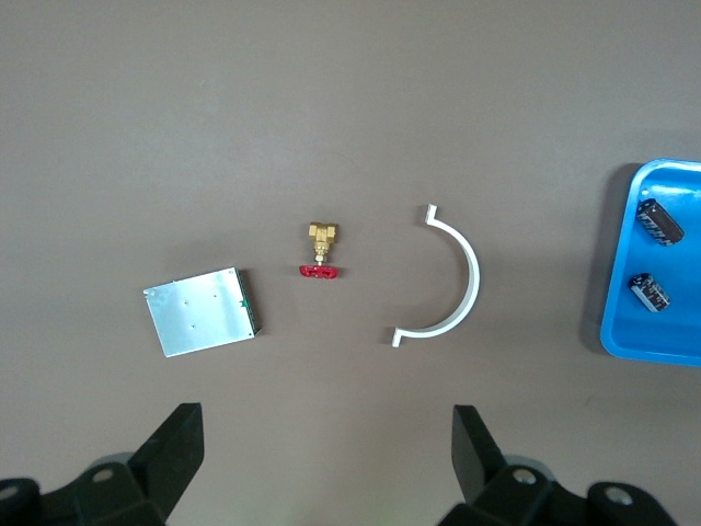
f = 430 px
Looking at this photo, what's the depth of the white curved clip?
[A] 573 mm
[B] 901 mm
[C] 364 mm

A

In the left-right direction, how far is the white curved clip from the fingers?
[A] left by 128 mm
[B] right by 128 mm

B

